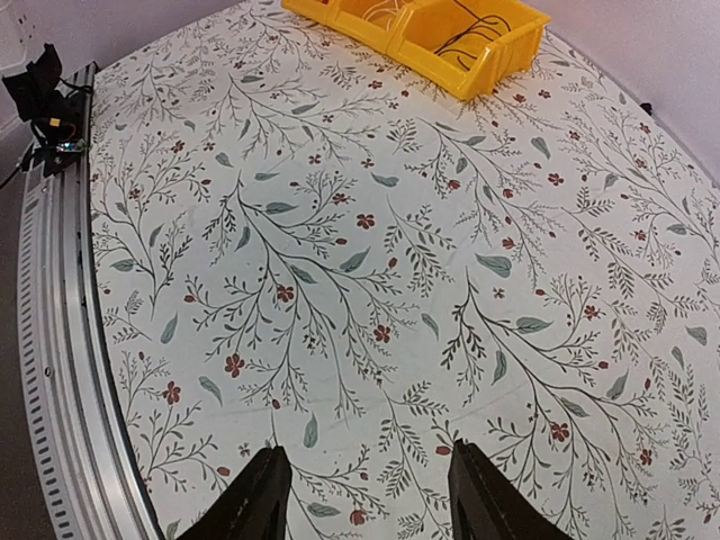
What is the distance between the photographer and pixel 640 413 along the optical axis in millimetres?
247

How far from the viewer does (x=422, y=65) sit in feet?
1.288

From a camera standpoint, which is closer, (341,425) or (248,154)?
(341,425)

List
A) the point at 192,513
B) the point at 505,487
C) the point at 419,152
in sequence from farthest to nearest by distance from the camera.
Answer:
1. the point at 419,152
2. the point at 192,513
3. the point at 505,487

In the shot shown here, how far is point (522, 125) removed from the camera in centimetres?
38.6

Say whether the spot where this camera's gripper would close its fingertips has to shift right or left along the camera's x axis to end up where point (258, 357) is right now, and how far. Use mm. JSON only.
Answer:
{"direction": "left", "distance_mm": 84}

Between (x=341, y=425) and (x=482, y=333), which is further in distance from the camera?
(x=482, y=333)

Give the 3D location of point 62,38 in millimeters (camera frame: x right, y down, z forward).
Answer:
(-574, -439, 488)

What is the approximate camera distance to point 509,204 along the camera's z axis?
1.120 ft

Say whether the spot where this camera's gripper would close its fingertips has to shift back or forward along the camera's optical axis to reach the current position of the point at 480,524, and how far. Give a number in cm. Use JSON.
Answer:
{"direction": "back", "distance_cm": 2.0}

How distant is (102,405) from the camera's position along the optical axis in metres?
0.281

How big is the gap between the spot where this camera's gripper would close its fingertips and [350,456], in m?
0.186

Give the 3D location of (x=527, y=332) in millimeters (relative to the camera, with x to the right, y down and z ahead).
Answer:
(134, 52, 288)

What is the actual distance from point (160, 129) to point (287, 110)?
0.574 ft

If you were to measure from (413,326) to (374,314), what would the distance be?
33mm

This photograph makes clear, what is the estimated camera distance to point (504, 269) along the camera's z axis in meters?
0.313

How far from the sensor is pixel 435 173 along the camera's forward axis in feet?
1.186

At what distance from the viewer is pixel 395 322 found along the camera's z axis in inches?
11.85

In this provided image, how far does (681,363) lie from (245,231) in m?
0.428

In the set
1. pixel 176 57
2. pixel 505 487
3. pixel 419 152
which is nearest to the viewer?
pixel 505 487

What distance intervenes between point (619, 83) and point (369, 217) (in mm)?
454

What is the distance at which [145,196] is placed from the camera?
381 millimetres

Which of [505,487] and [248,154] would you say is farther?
[248,154]

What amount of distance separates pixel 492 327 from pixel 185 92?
0.486 m

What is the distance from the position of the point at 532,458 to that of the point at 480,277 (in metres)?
0.154

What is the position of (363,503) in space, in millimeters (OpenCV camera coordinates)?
(2, 170, 242)

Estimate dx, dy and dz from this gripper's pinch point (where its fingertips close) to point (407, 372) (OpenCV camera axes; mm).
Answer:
(34, 28, 189)
